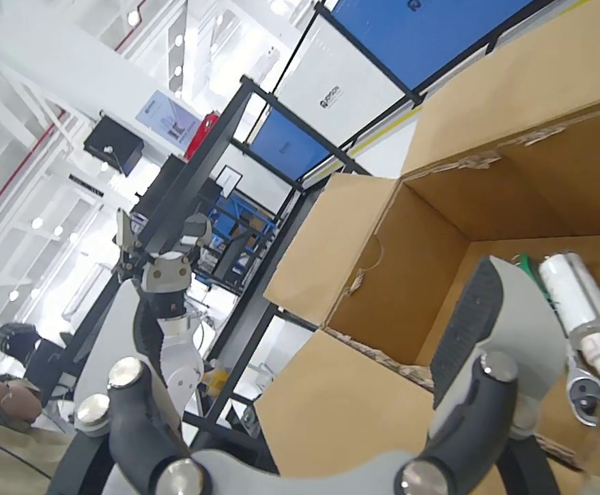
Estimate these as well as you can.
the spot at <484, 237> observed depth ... 44.9 centimeters
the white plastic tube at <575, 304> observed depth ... 26.6 centimeters
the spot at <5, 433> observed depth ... 64.0 centimeters
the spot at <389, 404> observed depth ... 23.0 centimeters
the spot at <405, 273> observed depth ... 43.6 centimeters
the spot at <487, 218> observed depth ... 40.5 centimeters
